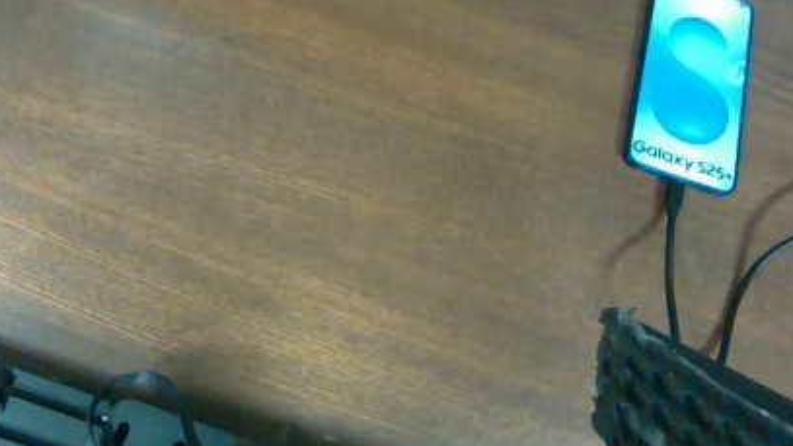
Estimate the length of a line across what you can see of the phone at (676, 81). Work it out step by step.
Physical span ≈ 7.7 cm
Edge pixels: (639, 75), (745, 94)
Apparent span = √((745 − 639)² + (94 − 75)²) = 108 px
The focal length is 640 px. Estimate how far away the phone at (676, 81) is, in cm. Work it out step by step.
Depth = focal length × physical span ÷ apparent span = 640 × 7.7 ÷ 108 = 45.6 cm
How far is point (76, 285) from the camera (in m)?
0.367
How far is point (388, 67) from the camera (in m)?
0.432
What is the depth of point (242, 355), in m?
0.364
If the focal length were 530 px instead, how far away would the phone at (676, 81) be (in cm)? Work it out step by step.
Depth = focal length × physical span ÷ apparent span = 530 × 7.7 ÷ 108 = 37.8 cm
